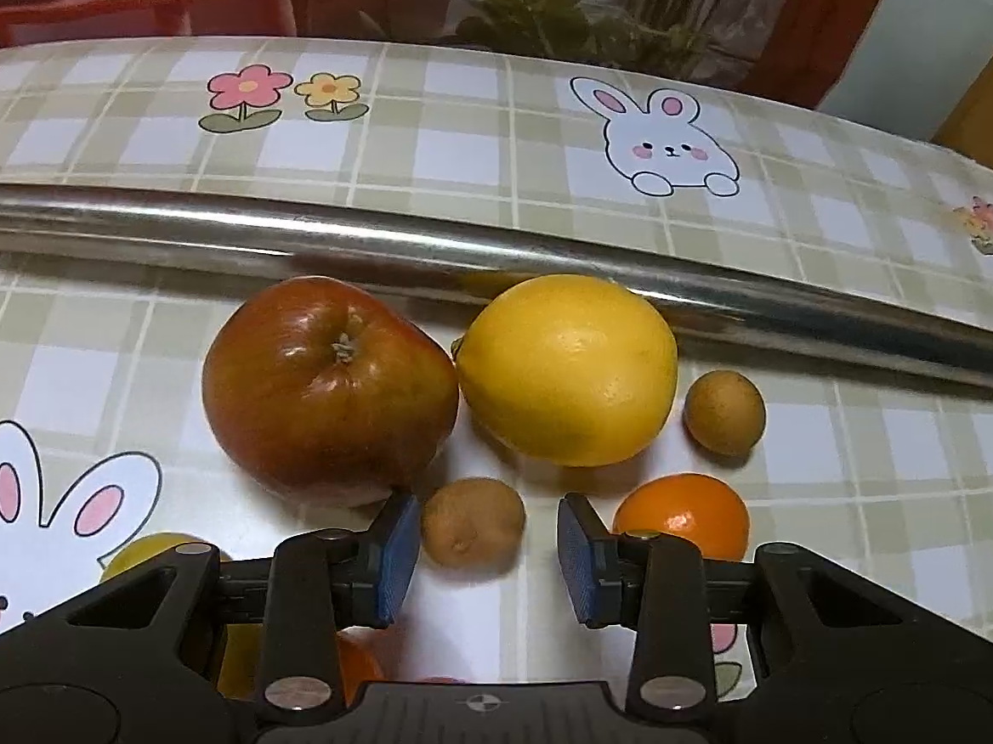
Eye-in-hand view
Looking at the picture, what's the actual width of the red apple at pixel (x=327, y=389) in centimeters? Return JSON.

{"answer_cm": 6.3}

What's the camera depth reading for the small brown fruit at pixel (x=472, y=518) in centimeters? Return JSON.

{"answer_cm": 16.1}

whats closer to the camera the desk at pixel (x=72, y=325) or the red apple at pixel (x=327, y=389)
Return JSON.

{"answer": "red apple"}

